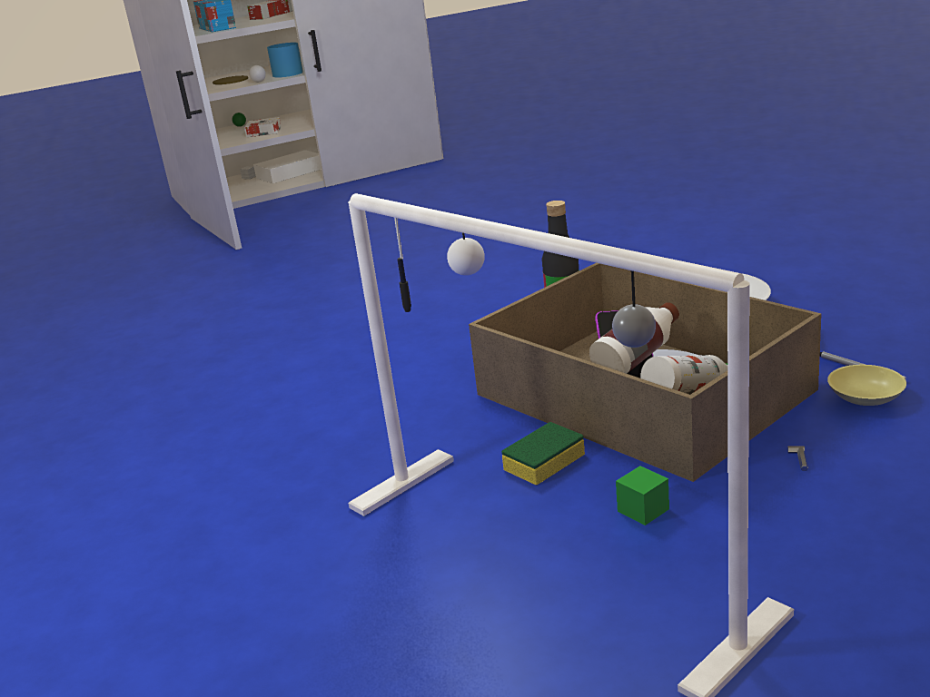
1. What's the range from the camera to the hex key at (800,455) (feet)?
4.2 feet
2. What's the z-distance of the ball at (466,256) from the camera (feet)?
3.4 feet
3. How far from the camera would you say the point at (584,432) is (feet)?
4.6 feet
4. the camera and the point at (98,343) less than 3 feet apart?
no
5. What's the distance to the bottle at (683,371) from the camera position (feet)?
4.3 feet
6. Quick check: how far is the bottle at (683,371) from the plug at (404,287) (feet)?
1.3 feet
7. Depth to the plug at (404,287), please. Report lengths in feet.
3.8 feet
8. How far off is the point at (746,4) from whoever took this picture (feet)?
16.0 feet
